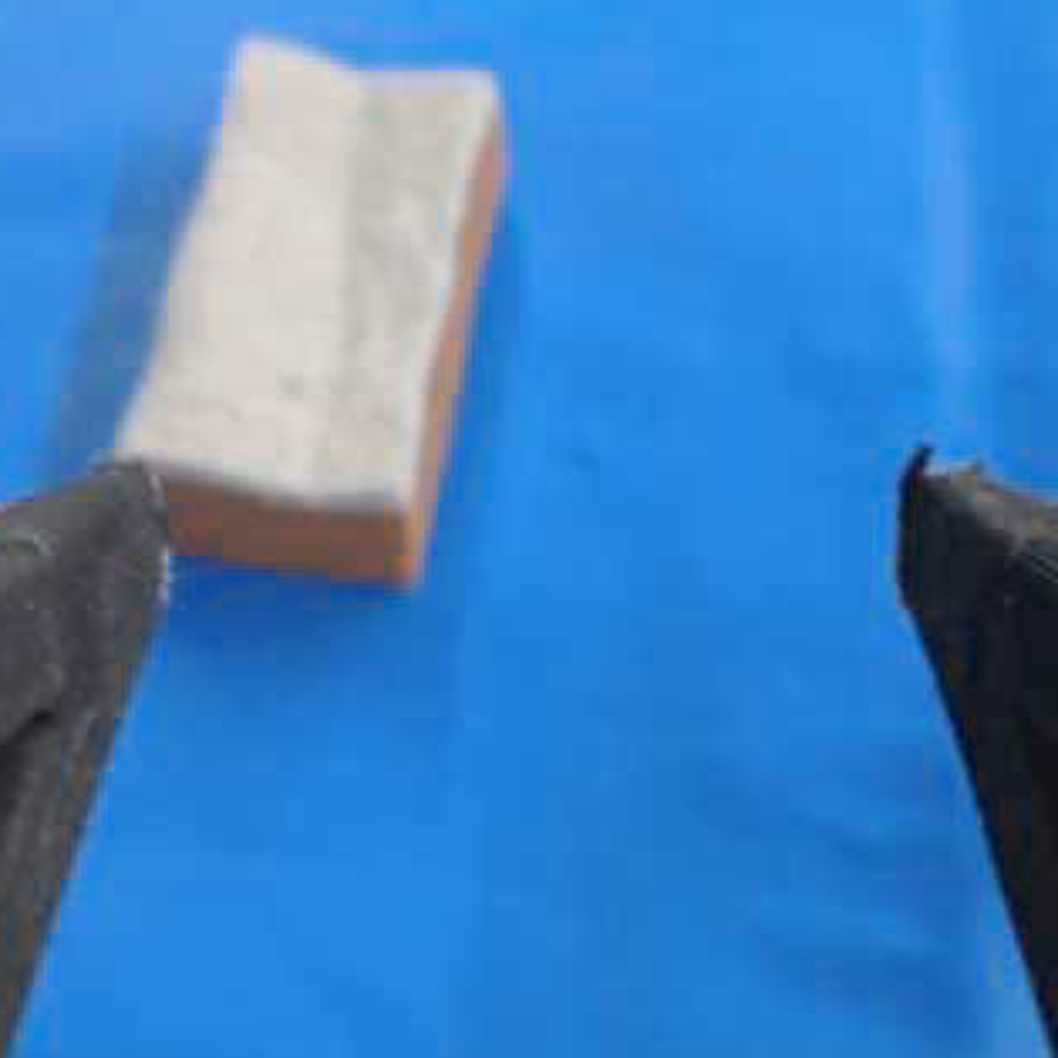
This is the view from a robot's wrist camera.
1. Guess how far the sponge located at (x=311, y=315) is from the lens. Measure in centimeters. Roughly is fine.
38 cm.
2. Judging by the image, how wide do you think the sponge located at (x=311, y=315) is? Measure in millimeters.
57 mm.
